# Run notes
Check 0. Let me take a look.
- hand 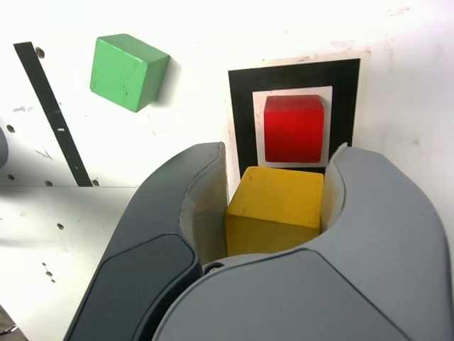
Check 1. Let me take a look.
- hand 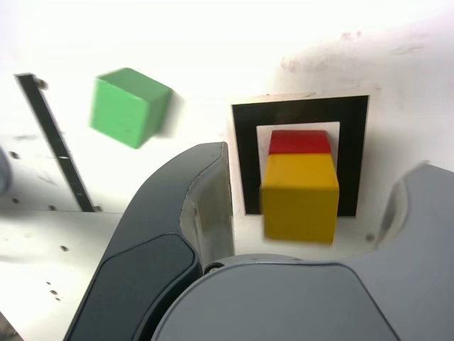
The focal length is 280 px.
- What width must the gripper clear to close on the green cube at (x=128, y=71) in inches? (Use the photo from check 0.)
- about 2.2 inches
